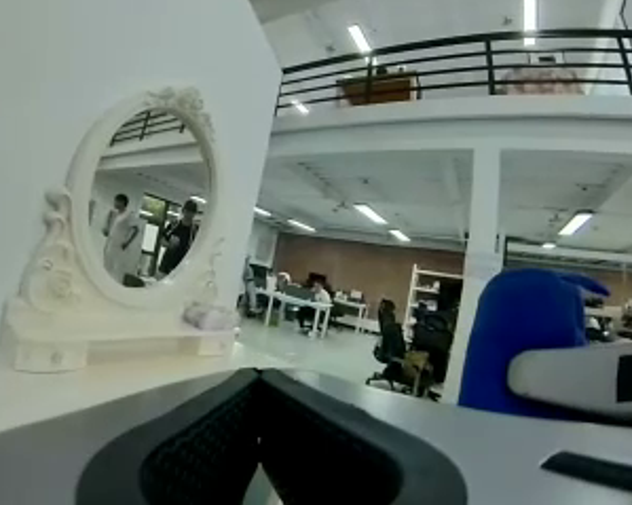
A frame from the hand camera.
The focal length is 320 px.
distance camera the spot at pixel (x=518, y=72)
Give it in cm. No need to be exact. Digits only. 259
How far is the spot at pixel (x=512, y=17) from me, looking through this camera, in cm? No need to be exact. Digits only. 371
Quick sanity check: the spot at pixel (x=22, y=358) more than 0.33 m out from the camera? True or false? True.
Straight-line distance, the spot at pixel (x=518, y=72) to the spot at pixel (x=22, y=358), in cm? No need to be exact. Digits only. 383
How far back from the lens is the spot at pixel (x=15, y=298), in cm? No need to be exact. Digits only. 54
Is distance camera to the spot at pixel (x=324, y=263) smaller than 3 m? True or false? False.
